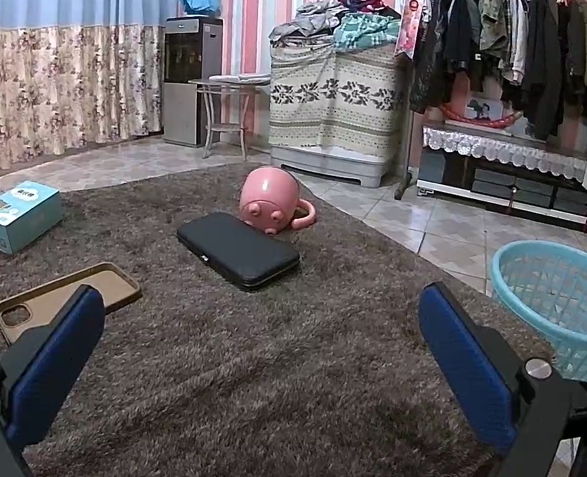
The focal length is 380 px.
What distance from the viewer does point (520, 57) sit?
155.4 cm

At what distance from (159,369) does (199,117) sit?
2.79 metres

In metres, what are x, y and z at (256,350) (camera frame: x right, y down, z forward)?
(-0.029, 0.094, 0.310)

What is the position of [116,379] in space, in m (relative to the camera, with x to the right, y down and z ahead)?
(-0.133, 0.115, 0.265)

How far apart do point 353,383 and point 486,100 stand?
2388 millimetres

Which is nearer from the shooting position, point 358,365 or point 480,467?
point 480,467

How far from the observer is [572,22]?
1.36 m

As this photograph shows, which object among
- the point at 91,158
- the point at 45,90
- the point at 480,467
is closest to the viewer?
the point at 480,467

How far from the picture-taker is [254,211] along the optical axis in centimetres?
48.9

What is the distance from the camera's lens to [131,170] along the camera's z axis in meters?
2.28

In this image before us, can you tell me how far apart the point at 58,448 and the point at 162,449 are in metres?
0.07

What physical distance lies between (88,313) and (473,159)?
2253 millimetres

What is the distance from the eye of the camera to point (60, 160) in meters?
2.33

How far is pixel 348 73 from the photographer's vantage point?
2.03m

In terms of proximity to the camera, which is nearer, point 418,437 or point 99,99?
point 418,437

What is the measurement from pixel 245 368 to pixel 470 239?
167.4 cm

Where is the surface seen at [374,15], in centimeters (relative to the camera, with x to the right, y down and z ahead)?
(50.4, -128.0, 195.9)

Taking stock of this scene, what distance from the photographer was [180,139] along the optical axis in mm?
2937

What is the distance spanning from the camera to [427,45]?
1.74m

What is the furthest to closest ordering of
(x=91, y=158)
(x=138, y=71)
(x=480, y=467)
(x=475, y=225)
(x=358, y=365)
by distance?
1. (x=138, y=71)
2. (x=91, y=158)
3. (x=475, y=225)
4. (x=358, y=365)
5. (x=480, y=467)

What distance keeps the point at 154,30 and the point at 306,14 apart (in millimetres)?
1436

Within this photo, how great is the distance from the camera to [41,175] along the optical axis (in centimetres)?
204.6

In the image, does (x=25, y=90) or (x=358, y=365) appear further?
(x=25, y=90)
